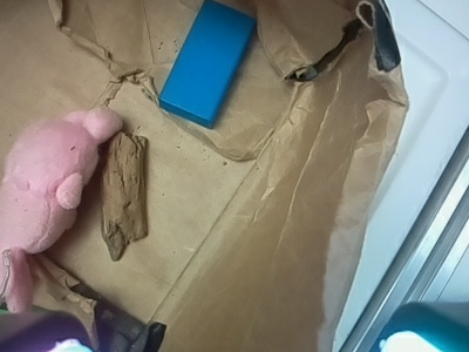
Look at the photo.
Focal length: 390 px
Operator: Tell me if the blue block at [208, 61] is wider than 2 cm.
Robot: Yep.
Operator: The brown wood scrap at [124, 194] to the blue block at [208, 61], how far?
Robot: About 8.0 cm apart.
Operator: How long is it, the blue block at [208, 61]?
Robot: That's around 6.3 cm.
